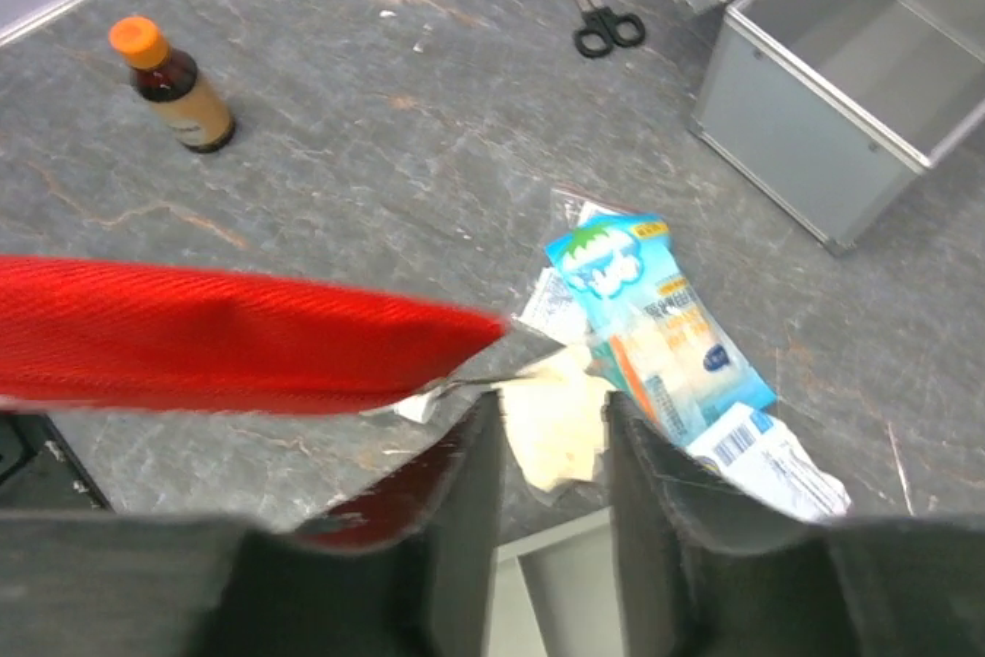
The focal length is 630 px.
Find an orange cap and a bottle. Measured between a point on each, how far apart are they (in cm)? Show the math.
Orange cap: at (136, 37), depth ≈ 40.2 cm
Bottle: at (170, 82), depth ≈ 42.5 cm
Offset across the image ≈ 2.2 cm
Depth offset = 42.5 - 40.2 = 2.3 cm
Straight-line distance = √(offset across the image² + depth offset²) = √(2.2² + 2.3²) = 3.2 cm
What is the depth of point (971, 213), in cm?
48.9
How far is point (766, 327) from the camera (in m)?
0.451
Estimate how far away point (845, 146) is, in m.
0.396
